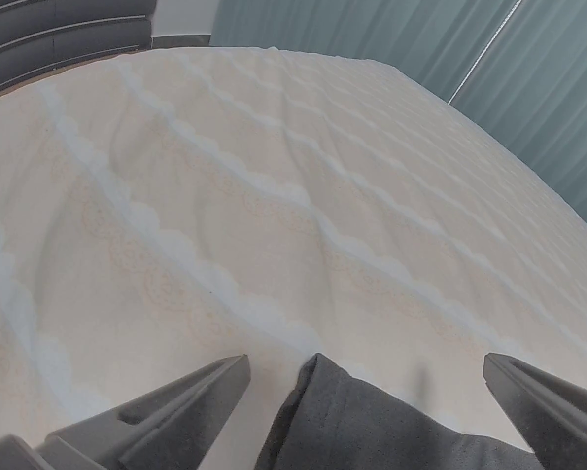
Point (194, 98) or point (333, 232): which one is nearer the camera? point (333, 232)
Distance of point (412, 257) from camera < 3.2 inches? No.
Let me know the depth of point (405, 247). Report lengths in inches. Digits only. 7.1
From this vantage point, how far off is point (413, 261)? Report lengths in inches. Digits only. 6.8
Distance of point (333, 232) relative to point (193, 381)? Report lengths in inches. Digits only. 4.9
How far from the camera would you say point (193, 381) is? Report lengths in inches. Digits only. 2.9
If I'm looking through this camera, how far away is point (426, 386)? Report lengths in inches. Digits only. 4.4
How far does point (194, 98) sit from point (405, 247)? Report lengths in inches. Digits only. 9.4
